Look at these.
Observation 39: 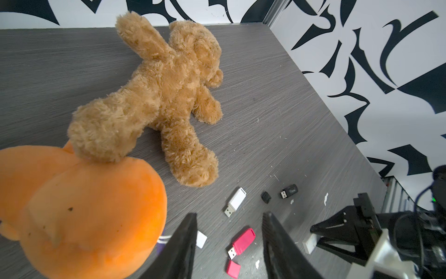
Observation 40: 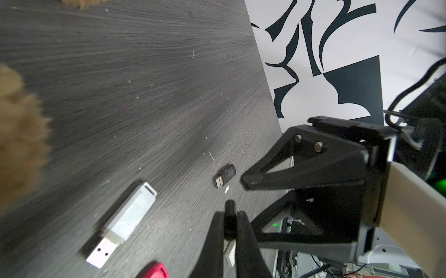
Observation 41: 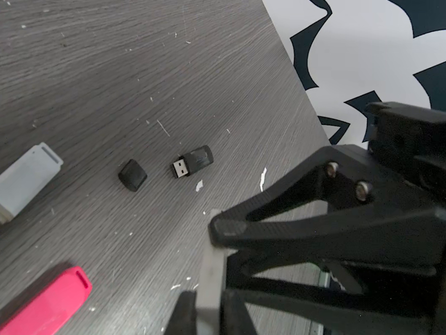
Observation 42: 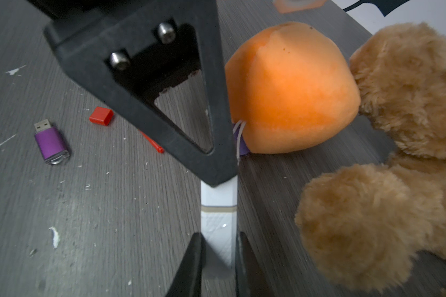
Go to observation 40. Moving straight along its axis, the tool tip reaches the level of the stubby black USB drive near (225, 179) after 11.3 cm.
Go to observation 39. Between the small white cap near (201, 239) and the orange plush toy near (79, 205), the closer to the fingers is the orange plush toy.
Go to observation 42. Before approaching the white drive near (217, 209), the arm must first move 0.2 cm left and 1.9 cm up.
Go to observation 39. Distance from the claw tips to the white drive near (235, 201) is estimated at 20.1 cm.
